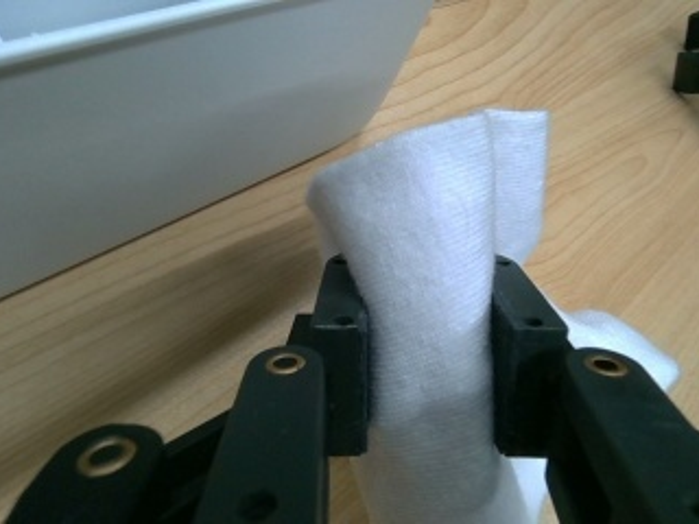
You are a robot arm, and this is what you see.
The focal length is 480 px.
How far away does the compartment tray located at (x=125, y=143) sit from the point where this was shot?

131 millimetres or so.

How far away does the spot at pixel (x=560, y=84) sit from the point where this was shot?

317 millimetres or so.

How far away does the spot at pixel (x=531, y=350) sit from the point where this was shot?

73 millimetres or so.

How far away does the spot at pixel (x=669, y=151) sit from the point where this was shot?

332 millimetres or so.

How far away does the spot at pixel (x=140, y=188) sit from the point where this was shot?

155 millimetres or so.

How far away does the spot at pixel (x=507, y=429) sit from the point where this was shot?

78 millimetres or so.

